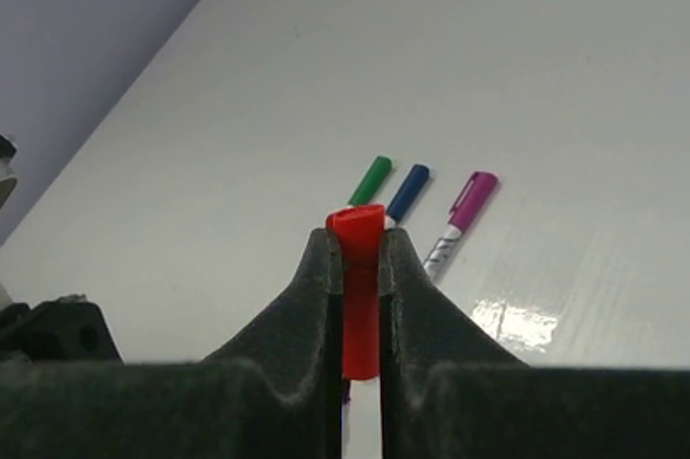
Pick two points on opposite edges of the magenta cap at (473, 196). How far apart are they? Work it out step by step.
Actual size ≈ 3.7 cm
Edge pixels: (455, 224), (488, 174)
Size in pixels = √((488 - 455)² + (224 - 174)²) = 60 px
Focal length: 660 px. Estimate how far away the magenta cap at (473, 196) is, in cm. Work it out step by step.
Distance = focal length · actual size / size in pixels = 660 · 3.7 / 60 = 40.7 cm
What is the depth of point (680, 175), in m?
0.344
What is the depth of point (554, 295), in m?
0.338
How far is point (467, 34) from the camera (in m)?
0.512
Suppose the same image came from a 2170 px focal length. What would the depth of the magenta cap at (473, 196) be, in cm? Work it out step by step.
Distance = focal length · actual size / size in pixels = 2170 · 3.7 / 60 = 133.8 cm
